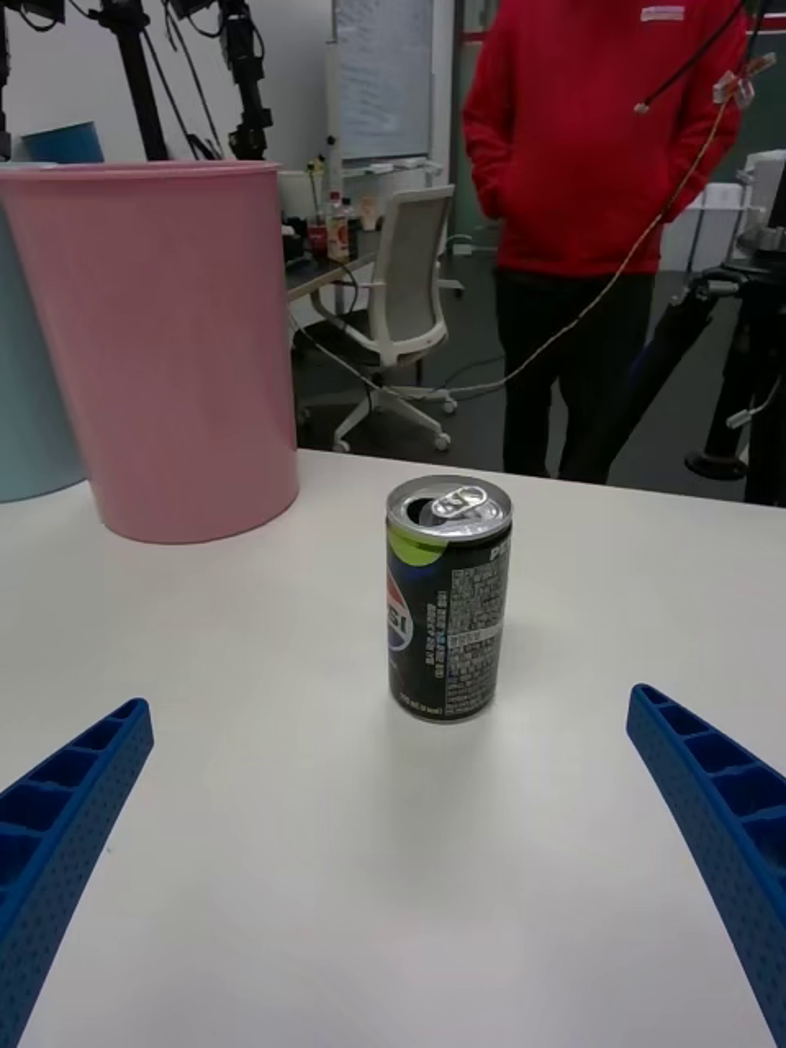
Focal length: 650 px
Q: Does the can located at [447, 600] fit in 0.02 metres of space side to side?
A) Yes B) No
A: B
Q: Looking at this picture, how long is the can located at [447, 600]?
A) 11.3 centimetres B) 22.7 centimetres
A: A
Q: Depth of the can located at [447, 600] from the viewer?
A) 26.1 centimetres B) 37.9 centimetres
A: A
